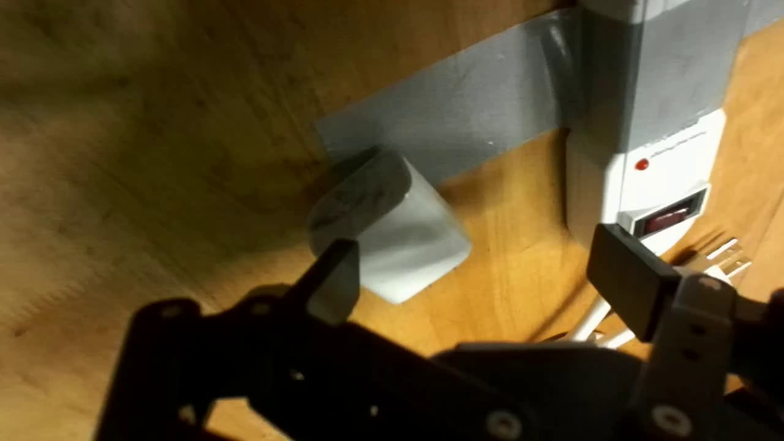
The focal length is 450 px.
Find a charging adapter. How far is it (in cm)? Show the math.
Pixel: (413, 242)
Opposite edges: (339, 183), (431, 283)
Apparent span = √((431 − 339)² + (283 − 183)²) = 136 px
Real span ≈ 4.9 cm
Distance = focal length × real span / apparent span = 450 × 4.9 / 136 = 16.2 cm
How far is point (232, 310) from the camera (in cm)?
10.4
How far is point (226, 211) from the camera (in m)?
0.153
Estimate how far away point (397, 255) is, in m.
0.152
